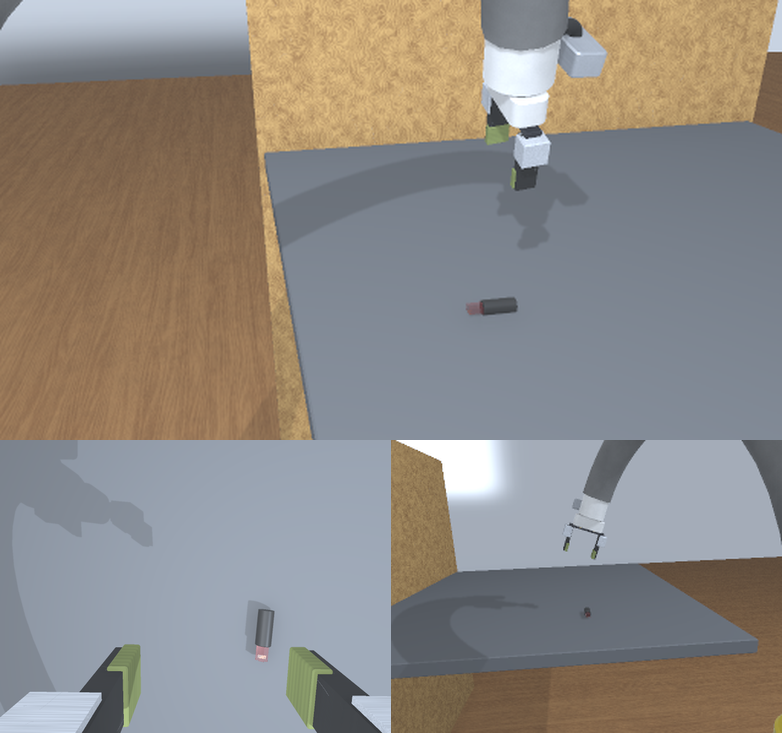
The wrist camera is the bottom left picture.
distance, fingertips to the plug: 0.142 m
